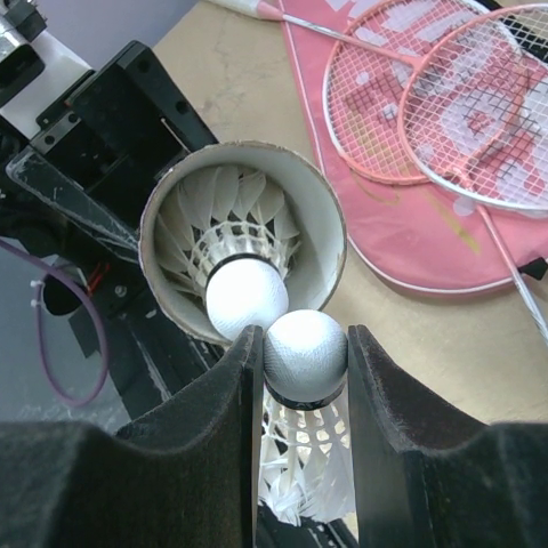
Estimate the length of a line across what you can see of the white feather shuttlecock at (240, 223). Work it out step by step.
Physical size ≈ 4.9 cm
Edge pixels: (156, 244), (290, 212)
Size in pixels = √((290 - 156)² + (244 - 212)²) = 138 px
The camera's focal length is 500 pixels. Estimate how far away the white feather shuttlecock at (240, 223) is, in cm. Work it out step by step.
Depth = focal length × physical size / size in pixels = 500 × 4.9 / 138 = 17.8 cm
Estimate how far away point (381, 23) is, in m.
0.553
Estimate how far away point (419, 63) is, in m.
0.491
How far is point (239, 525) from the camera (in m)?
0.084
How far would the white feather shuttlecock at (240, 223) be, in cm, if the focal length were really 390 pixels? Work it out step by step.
Depth = focal length × physical size / size in pixels = 390 × 4.9 / 138 = 13.8 cm
